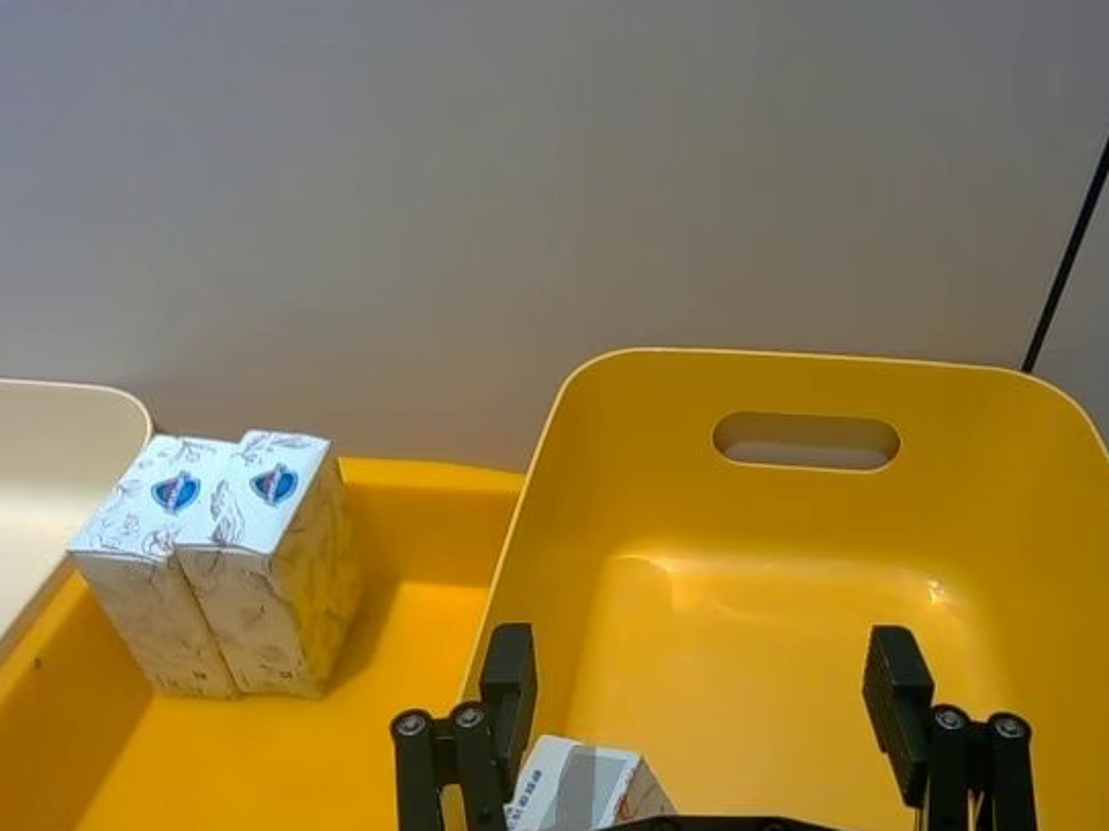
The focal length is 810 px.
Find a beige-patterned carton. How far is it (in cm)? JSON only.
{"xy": [270, 560], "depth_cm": 27.6}
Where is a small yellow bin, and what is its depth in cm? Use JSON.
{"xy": [701, 587], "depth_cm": 39.0}
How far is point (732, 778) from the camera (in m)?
0.328
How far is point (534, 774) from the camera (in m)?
0.222
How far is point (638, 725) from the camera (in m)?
0.343
